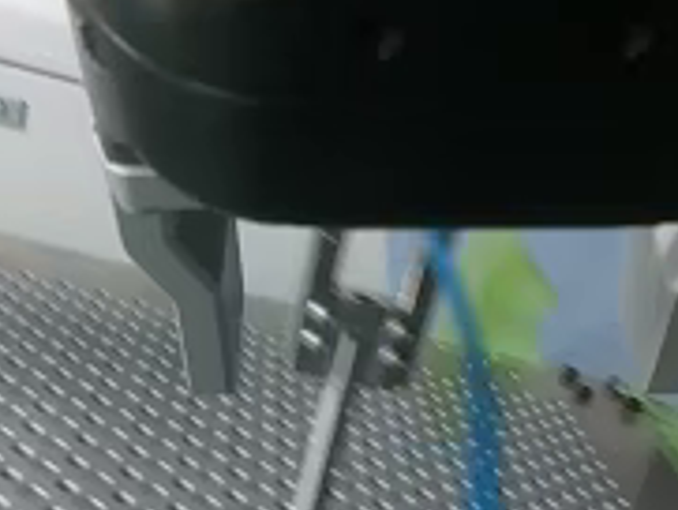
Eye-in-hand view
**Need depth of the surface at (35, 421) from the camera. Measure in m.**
~0.443 m

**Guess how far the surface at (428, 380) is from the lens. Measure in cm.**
~61.6 cm

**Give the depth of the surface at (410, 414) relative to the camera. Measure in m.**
~0.558 m

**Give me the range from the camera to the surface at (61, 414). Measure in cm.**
~45.4 cm

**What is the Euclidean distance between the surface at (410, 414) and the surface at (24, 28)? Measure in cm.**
~80.6 cm

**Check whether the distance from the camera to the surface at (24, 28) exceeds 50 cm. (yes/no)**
yes

